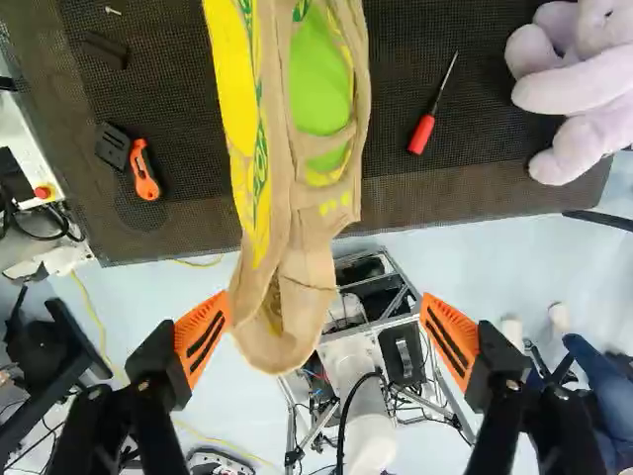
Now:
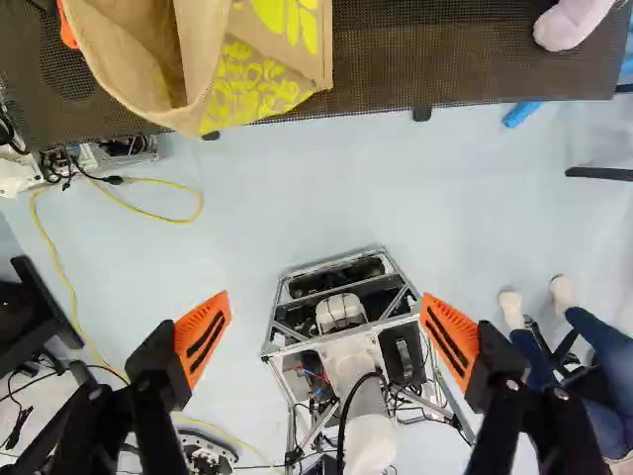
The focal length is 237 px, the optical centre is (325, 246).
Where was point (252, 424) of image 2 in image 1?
[268, 441]
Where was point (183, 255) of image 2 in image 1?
[206, 294]
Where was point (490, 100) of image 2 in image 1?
[488, 217]
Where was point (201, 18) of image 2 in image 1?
[303, 308]
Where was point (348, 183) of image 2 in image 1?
hidden
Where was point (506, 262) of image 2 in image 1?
[507, 293]
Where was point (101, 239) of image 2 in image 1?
[130, 282]
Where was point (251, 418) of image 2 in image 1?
[267, 436]
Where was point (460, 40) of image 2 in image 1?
[464, 177]
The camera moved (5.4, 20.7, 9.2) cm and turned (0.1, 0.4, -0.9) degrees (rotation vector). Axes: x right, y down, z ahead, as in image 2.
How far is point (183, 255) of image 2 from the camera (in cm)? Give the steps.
Match in image 1: (206, 294)
Lens distortion: small
With the camera's turn undone = (206, 294) rotated by (-0.1, -0.4, 0.9) degrees = (203, 293)
Shift in y = 293 - 255 = 38 px
Pixels from centre = 293 - 246 = 47 px
Depth = (focal length × move down - pixels from centre × move ahead) / shift = (237 × 20.7 - 47 × 9.2) / 38 = (4905.9 - 432.4) / 38 = 4473.5 / 38 = 117.7 cm
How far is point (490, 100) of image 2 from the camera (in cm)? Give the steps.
Match in image 1: (488, 217)
Lens distortion: small
With the camera's turn undone = (488, 217) rotated by (-0.1, -0.4, 0.9) degrees = (486, 220)
Shift in y = 220 - 100 = 120 px
Pixels from centre = 220 - 246 = -26 px
Depth = (focal length × move down - pixels from centre × move ahead) / shift = (237 × 20.7 - (-26) × 9.2) / 120 = (4905.9 - (-239.2)) / 120 = 5145.1 / 120 = 42.9 cm
